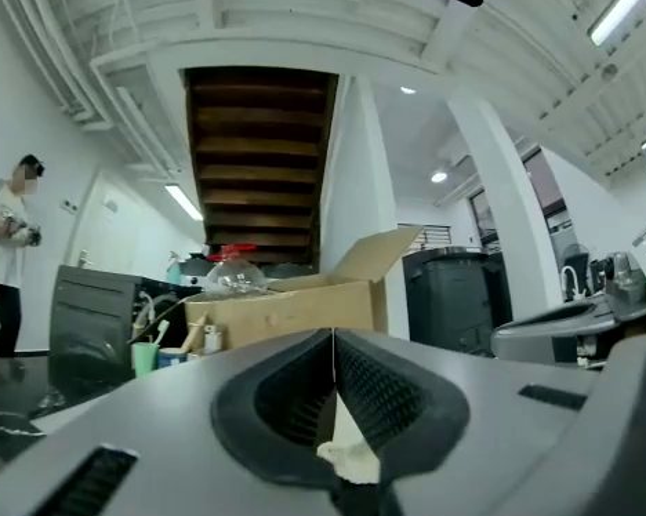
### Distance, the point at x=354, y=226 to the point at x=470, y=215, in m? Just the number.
6.74

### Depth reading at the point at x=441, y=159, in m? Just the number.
4.84

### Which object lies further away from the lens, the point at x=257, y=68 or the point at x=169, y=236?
point at x=169, y=236

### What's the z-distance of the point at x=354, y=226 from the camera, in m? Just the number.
1.33

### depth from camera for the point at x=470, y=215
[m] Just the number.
5.98

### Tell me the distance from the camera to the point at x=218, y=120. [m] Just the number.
1.44

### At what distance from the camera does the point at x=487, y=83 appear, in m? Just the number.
1.26

